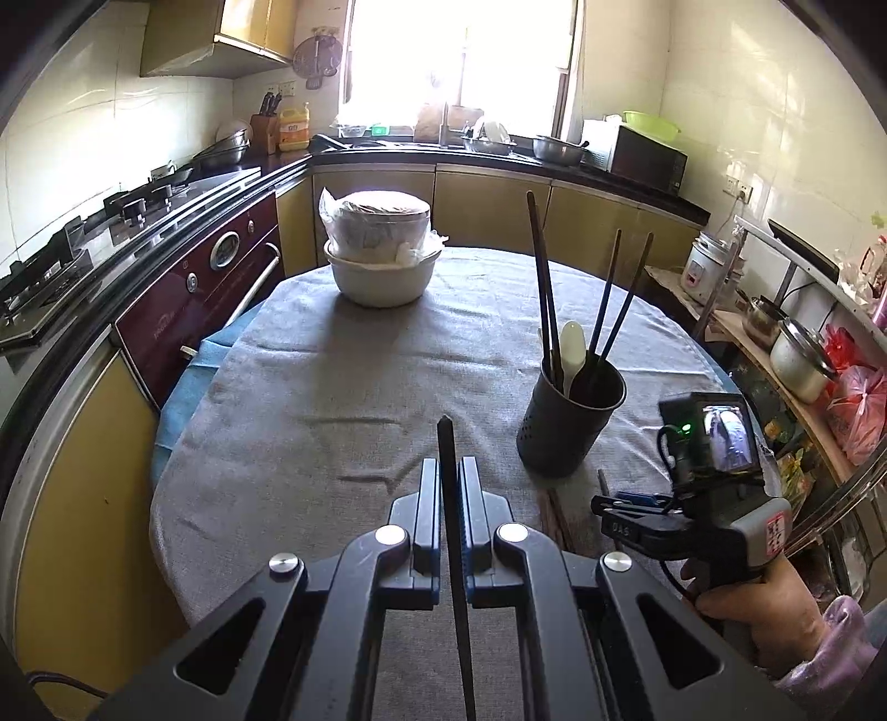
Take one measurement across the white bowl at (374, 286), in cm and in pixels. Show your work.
Physical size ≈ 14.8 cm
Opposite edges: (332, 272), (429, 281)
Apparent size = √((429 - 332)² + (281 - 272)²) = 97 px
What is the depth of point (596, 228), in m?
1.176
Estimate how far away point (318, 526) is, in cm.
25.9
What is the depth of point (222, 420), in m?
0.324
